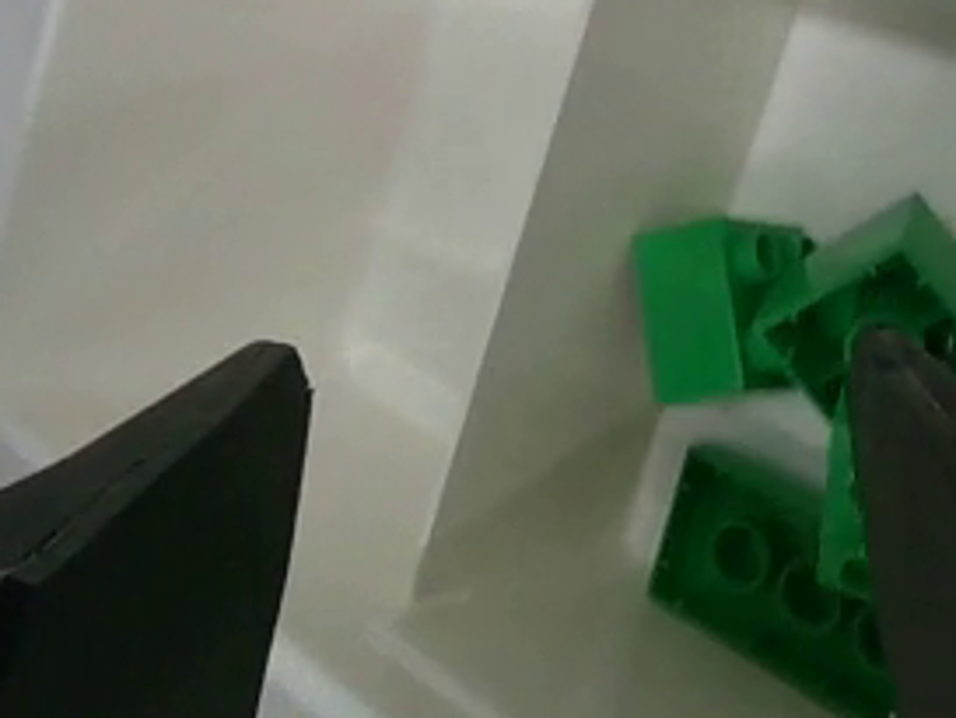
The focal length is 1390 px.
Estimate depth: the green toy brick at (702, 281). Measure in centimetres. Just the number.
23.3
